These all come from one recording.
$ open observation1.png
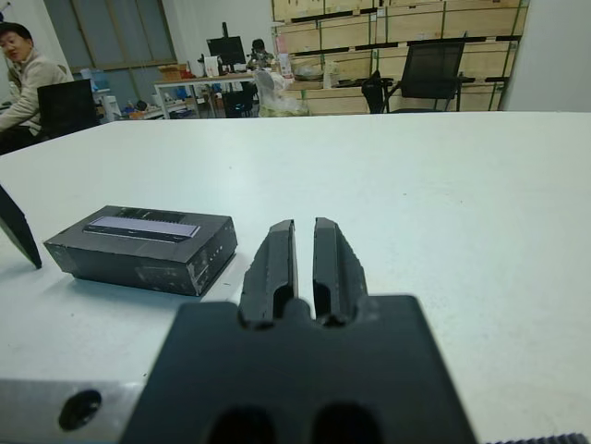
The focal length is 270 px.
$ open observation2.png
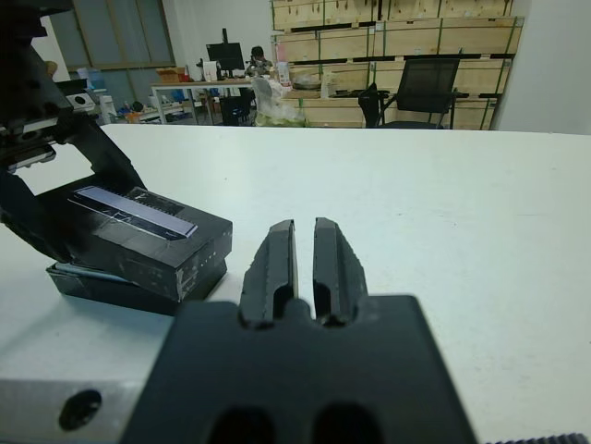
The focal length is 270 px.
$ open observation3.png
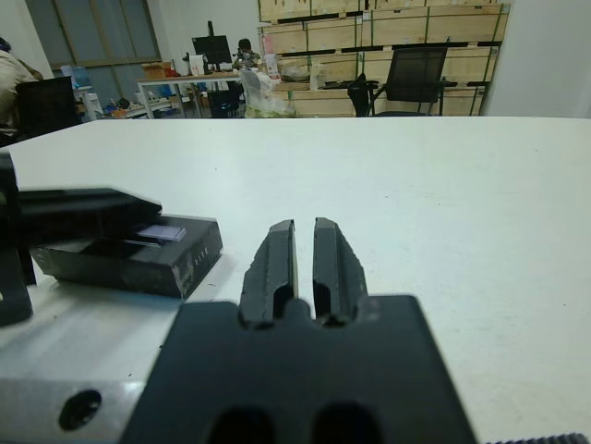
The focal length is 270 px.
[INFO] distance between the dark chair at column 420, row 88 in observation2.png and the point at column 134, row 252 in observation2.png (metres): 2.351
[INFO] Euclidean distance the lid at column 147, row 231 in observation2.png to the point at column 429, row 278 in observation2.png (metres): 0.182
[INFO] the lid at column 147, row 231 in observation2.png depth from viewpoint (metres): 0.160
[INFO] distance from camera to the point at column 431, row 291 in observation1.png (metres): 0.158
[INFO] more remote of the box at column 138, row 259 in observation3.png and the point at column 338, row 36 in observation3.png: point at column 338, row 36 in observation3.png
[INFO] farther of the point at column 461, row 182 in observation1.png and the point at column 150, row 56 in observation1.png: point at column 150, row 56 in observation1.png
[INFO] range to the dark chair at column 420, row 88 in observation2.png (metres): 2.004
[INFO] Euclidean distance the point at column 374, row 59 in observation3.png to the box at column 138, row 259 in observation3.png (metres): 2.600
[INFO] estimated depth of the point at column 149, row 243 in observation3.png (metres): 0.179
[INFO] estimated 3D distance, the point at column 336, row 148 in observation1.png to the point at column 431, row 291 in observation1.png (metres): 0.313
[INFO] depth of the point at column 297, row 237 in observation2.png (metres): 0.240
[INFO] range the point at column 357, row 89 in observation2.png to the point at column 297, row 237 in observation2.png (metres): 2.540
